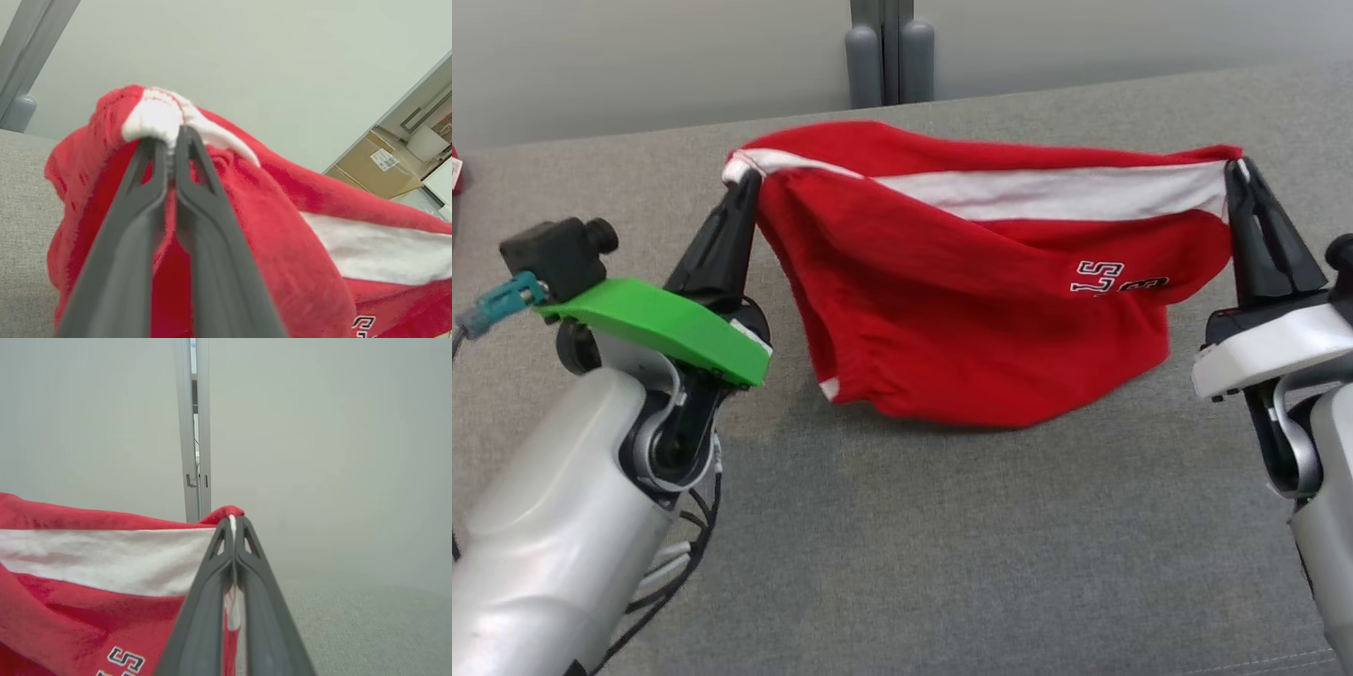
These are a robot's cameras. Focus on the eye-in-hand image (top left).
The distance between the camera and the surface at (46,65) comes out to 58.8 centimetres.
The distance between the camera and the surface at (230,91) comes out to 84.9 centimetres.
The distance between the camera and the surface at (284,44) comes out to 82.3 centimetres.
